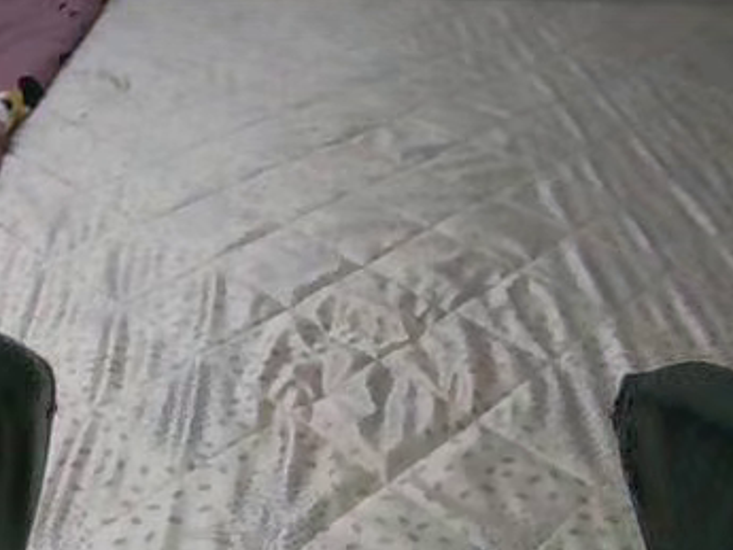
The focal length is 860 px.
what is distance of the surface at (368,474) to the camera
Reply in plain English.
It's 58.6 cm away.
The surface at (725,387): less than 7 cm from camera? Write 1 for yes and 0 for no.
0
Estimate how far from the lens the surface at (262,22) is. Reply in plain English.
The surface at (262,22) sits about 132.4 cm away.
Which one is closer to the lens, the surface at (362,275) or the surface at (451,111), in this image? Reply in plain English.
The surface at (362,275) is nearer.
